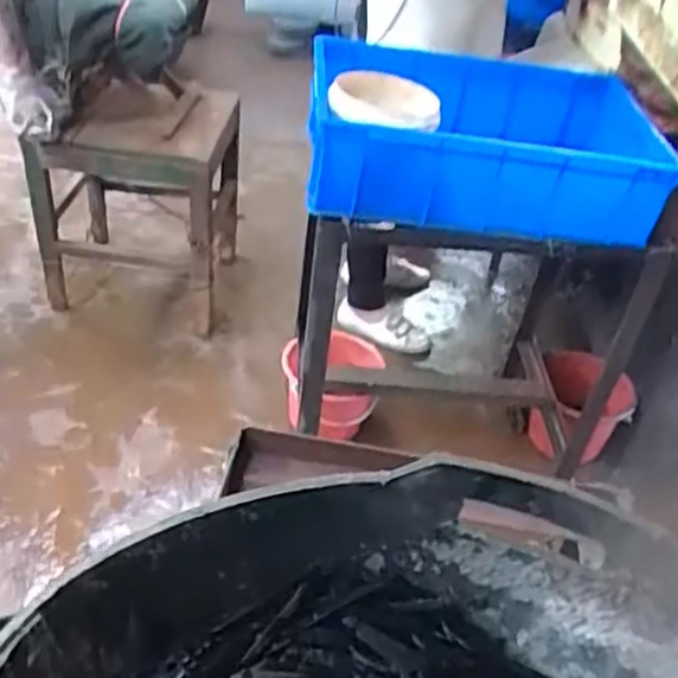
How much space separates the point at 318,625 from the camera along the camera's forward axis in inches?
19.07

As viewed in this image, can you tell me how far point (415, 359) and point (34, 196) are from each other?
101.7 centimetres

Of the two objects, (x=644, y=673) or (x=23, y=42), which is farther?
(x=23, y=42)

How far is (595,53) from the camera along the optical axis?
1.452 meters

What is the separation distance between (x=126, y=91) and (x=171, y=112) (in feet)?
0.384

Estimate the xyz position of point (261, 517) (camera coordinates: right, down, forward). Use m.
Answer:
(-0.046, 0.106, 0.478)

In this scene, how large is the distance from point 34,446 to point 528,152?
1172 mm

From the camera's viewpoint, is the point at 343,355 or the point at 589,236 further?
the point at 343,355

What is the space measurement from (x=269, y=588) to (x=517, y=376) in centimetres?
129.0

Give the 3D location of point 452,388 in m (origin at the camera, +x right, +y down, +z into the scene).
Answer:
(0.243, 0.106, 1.724)

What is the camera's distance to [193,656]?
46.8cm

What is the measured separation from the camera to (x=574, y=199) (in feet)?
3.695

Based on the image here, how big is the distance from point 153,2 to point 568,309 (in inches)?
44.59

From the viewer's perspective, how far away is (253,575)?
0.499 m

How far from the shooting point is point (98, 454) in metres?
1.691

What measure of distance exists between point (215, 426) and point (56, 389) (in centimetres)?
35.9

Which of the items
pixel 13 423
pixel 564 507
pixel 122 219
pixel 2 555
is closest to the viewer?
pixel 564 507

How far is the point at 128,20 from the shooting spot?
1.476 metres

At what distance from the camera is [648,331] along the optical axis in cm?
156.2

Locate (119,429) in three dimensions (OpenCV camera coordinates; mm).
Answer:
(-487, 201, 1773)

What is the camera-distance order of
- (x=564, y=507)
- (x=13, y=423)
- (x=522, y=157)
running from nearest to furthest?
1. (x=564, y=507)
2. (x=522, y=157)
3. (x=13, y=423)

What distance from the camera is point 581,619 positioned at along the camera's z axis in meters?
0.492

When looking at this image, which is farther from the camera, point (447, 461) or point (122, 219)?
point (122, 219)
